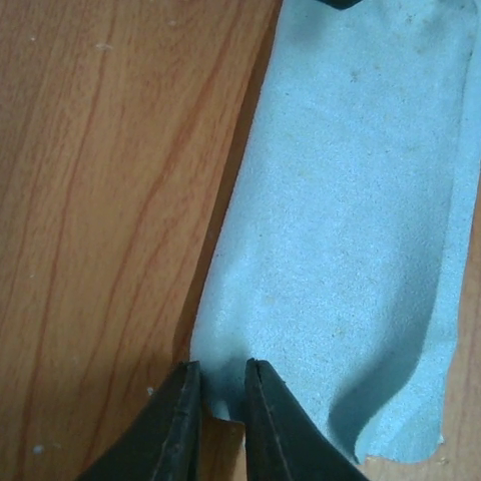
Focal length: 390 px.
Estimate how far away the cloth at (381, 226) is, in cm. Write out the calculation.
Real size: about 7.0 cm
Edge pixels: (230, 204), (469, 239)
Size in the image = sqrt((469 - 230)^2 + (239 - 204)^2) = 242 px
Depth = focal length * real size / size in the image = 390 * 7.0 / 242 = 11.3 cm
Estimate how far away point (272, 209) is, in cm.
10.4
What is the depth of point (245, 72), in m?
0.12
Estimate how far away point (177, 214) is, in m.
0.10
